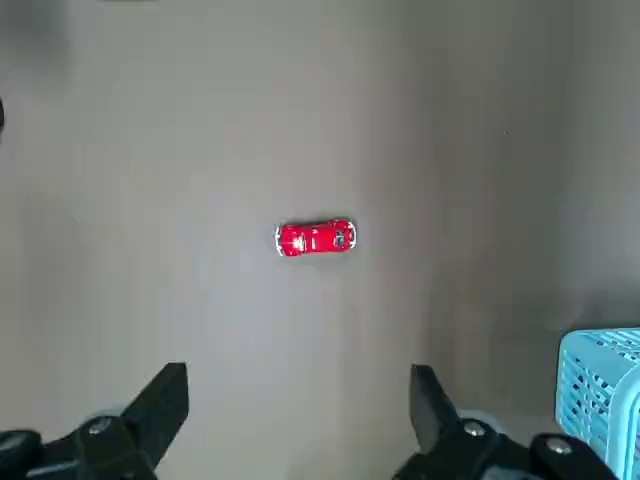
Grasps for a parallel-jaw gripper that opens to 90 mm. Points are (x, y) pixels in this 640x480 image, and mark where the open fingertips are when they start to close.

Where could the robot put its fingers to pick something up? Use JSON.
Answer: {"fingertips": [[314, 217], [318, 256]]}

